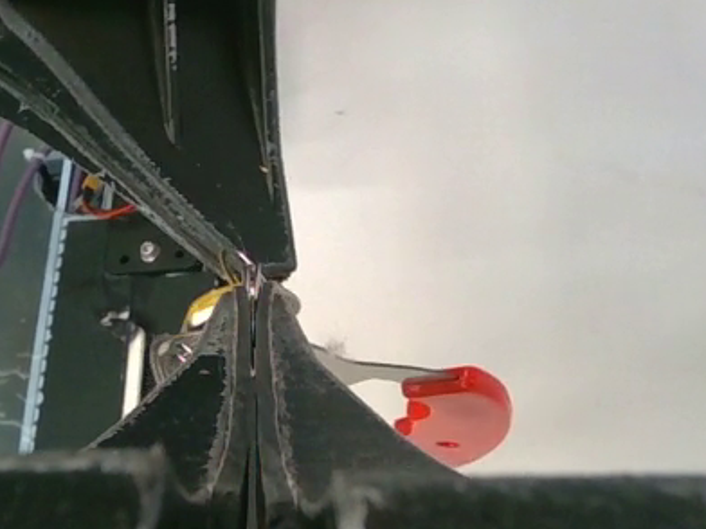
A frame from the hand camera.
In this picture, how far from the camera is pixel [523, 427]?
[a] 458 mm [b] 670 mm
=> [a] 458 mm
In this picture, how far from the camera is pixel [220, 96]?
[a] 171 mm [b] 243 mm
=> [a] 171 mm
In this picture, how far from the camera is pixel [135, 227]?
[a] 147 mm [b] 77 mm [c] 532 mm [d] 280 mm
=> [c] 532 mm
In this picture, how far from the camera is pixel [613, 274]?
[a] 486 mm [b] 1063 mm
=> [a] 486 mm
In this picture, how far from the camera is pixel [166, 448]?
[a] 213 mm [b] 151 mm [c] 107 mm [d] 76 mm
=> [d] 76 mm
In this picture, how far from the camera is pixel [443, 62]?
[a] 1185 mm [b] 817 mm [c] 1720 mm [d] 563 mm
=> [d] 563 mm
